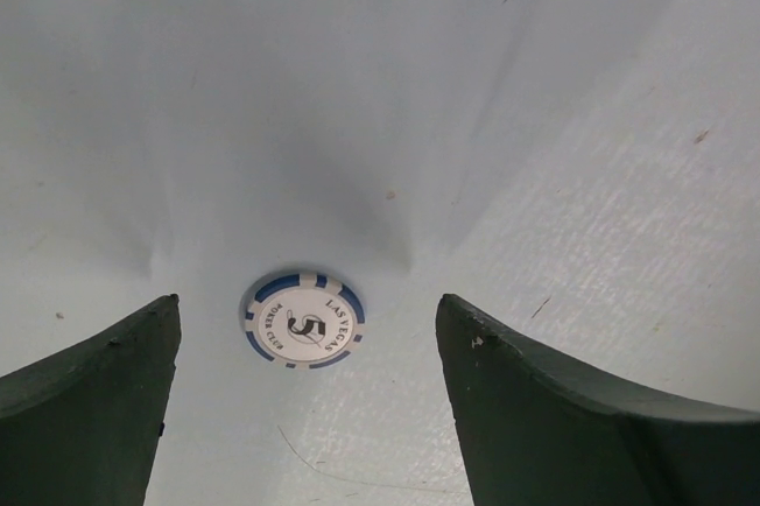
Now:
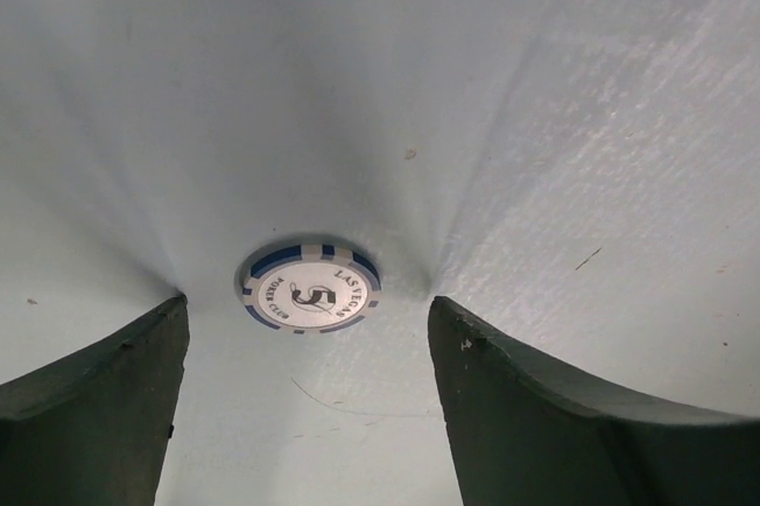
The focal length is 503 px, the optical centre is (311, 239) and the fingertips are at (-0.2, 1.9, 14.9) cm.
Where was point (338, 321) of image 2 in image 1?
[326, 355]
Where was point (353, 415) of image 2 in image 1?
[335, 481]
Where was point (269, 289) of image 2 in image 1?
[269, 315]
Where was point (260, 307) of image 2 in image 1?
[259, 334]
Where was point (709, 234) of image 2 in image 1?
[639, 290]
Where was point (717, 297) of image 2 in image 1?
[661, 359]
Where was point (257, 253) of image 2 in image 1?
[262, 280]
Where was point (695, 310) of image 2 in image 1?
[645, 373]
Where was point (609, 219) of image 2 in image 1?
[553, 268]
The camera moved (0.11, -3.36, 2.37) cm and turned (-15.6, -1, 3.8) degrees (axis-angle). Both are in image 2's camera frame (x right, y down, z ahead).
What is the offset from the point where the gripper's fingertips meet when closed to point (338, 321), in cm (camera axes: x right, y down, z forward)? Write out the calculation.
Match in image 1: (326, 355)
Lens distortion: small
Corrected for the turn = (326, 355) rotated by (15.6, 1, -3.8) degrees = (337, 215)
Parallax in y = 215 - 321 = -106 px
Pixels from centre = 215 - 239 = -24 px
Depth = (focal length * move down - pixels from centre * move ahead) / parallax = (503 * (-3.36) - (-24) * 2.37) / (-106) = (-1690.08 - (-56.88)) / (-106) = -1633.2 / (-106) = 15.4 cm
Right of the camera = (x - centre x) * depth / focal length = (338 - 311) * 15.4 / 503 = 0.8 cm
Down from the camera = (y - centre y) * depth / focal length = (321 - 239) * 15.4 / 503 = 2.5 cm
From the fingertips = (right, down, depth) - fingertips = (0.8, 2.5, 15.4) - (-0.2, 1.9, 14.9) = (1.0, 0.6, 0.5) cm
If I closed now, would that point be between the fingertips? yes
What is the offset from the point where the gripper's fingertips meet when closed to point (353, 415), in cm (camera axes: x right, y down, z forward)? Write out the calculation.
Match in image 1: (335, 481)
Lens distortion: small
Corrected for the turn = (335, 481) rotated by (15.6, 1, -3.8) degrees = (352, 327)
Parallax in y = 327 - 415 = -88 px
Pixels from centre = 327 - 239 = 88 px
Depth = (focal length * move down - pixels from centre * move ahead) / parallax = (503 * (-3.36) - 88 * 2.37) / (-88) = (-1690.08 - 208.56) / (-88) = -1898.64 / (-88) = 21.6 cm
Right of the camera = (x - centre x) * depth / focal length = (353 - 311) * 21.6 / 503 = 1.8 cm
Down from the camera = (y - centre y) * depth / focal length = (415 - 239) * 21.6 / 503 = 7.6 cm
From the fingertips = (right, down, depth) - fingertips = (1.8, 7.6, 21.6) - (-0.2, 1.9, 14.9) = (2.0, 5.7, 6.7) cm
If I closed now, would that point be between the fingertips? no
